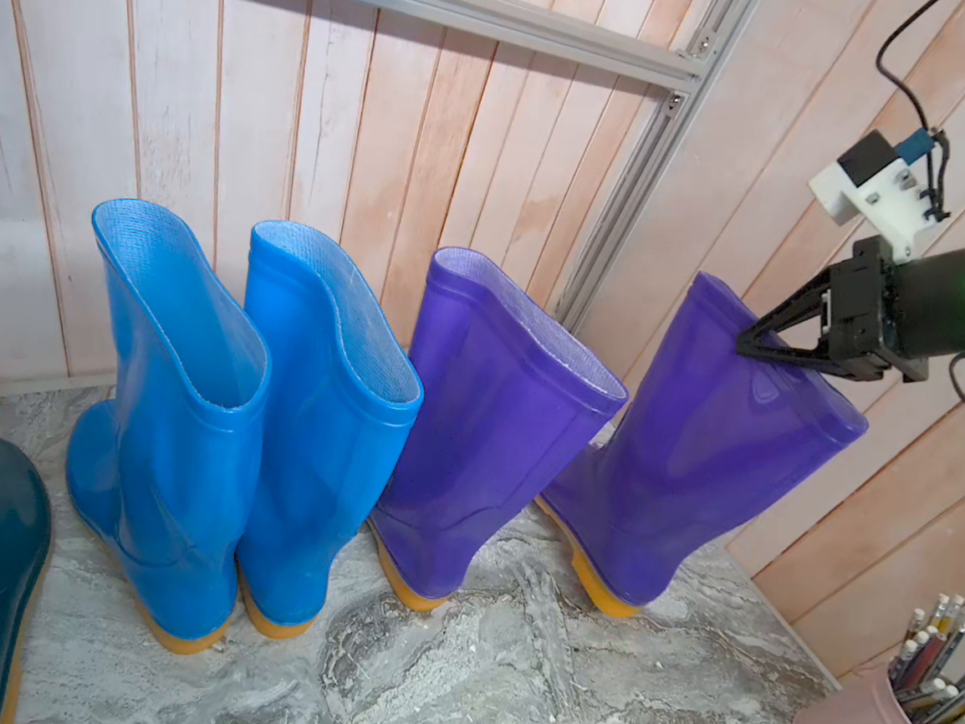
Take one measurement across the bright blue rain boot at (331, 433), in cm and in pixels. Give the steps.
Actual span ~ 23.2 cm
Opposite edges: (326, 590), (337, 245)
Span in the image = sqrt((337 - 326)**2 + (590 - 245)**2) = 345 px
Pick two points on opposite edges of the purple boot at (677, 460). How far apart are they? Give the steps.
Actual span ~ 26.3 cm
Opposite edges: (576, 567), (770, 364)
Span in the image = sqrt((770 - 576)**2 + (567 - 364)**2) = 281 px
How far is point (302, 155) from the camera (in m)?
0.56
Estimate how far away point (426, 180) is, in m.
0.65
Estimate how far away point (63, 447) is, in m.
0.51
